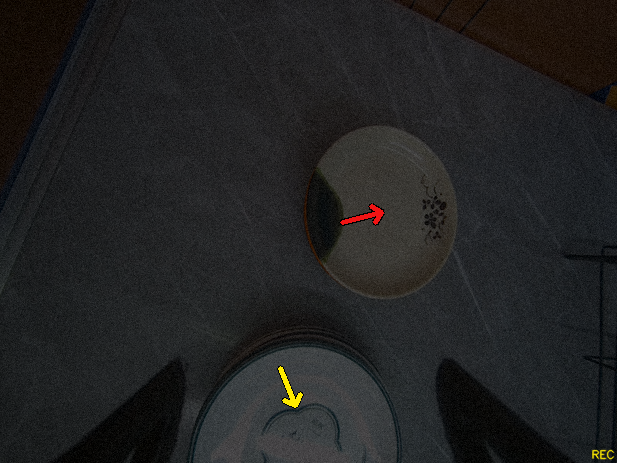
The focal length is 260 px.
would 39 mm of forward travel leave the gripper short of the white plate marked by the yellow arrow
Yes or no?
yes
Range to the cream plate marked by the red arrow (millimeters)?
It's about 266 mm away.
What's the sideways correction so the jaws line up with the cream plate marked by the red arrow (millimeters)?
74 mm right, roughly.
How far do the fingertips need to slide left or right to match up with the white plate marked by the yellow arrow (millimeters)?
Just about 13 mm left.
